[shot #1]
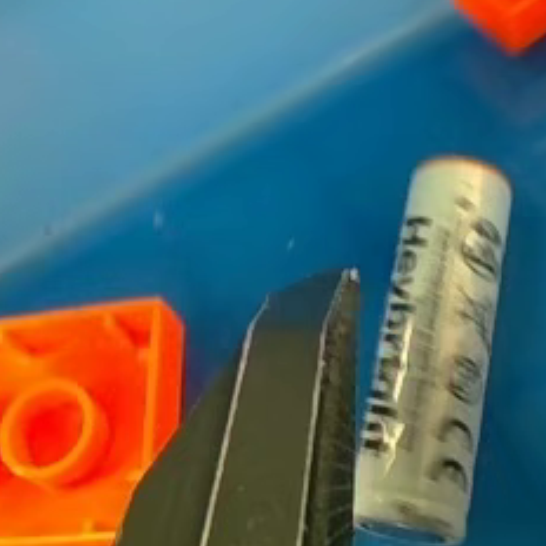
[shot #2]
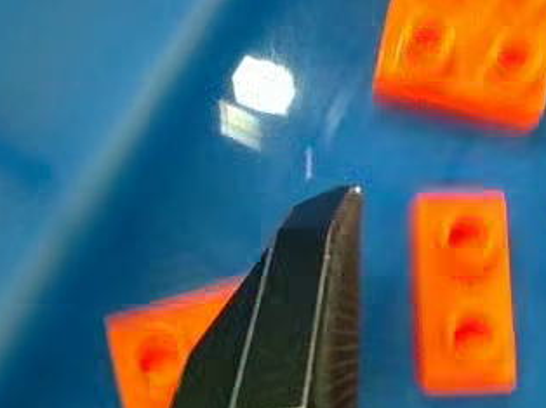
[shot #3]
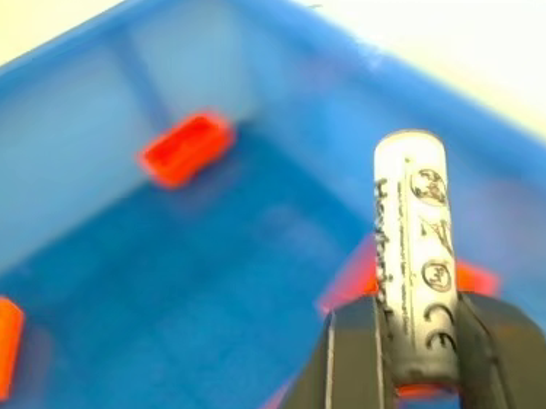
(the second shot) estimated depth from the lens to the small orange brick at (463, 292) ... 4.6 inches.
